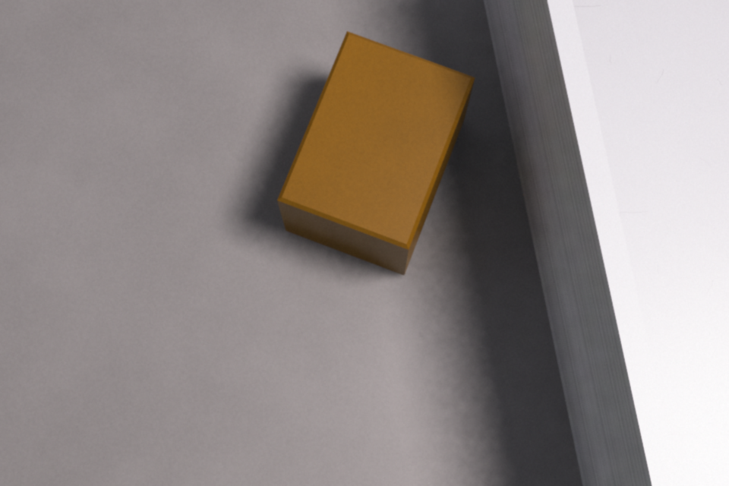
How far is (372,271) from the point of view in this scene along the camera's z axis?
320 millimetres

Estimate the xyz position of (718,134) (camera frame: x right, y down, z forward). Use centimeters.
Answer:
(9.4, -2.9, 32.5)

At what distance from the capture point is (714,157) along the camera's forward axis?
0.323 metres

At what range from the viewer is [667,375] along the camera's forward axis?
1.021ft

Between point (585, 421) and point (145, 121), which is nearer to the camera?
point (585, 421)

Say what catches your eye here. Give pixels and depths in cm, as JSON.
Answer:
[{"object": "block", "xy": [374, 153], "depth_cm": 29.1}]

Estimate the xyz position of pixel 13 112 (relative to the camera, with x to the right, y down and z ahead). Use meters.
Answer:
(-0.094, -0.035, 0.329)

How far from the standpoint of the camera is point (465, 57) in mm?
332

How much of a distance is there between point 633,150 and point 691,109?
19 mm

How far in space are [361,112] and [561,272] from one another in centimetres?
6.1

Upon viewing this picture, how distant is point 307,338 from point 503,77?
0.282 feet

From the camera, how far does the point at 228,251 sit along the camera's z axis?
0.321 m

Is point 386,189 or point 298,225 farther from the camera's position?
point 298,225

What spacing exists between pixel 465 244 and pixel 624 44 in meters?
0.070

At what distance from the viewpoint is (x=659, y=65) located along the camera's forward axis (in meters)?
0.329

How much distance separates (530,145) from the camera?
0.992ft

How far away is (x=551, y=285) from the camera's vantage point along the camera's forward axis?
30.5 centimetres
